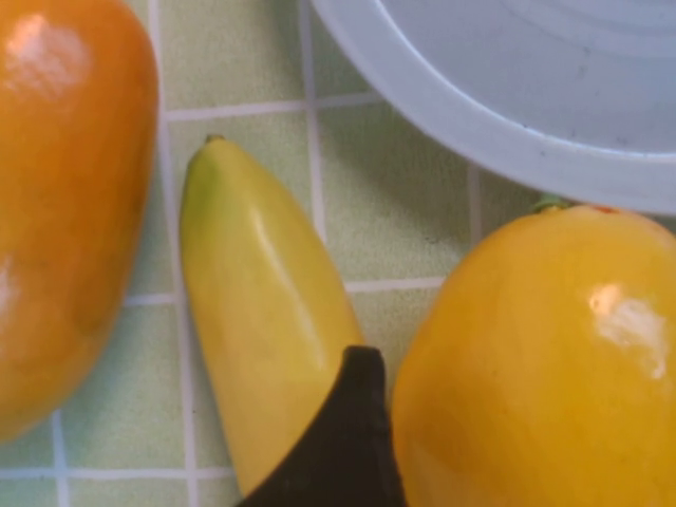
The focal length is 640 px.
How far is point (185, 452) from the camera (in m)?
0.188
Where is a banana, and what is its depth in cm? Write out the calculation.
Position in the image: (263, 317)
Edges: (195, 324), (342, 284)
Size in pixels = sqrt((342 - 195)^2 + (324 - 284)^2) = 152 px
True size ≈ 3.8 cm
Distance from the camera = focal length * true size / size in pixels = 640 * 3.8 / 152 = 16.0 cm
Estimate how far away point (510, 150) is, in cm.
14.9
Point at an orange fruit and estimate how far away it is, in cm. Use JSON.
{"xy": [63, 211], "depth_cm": 14.0}
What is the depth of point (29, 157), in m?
0.134
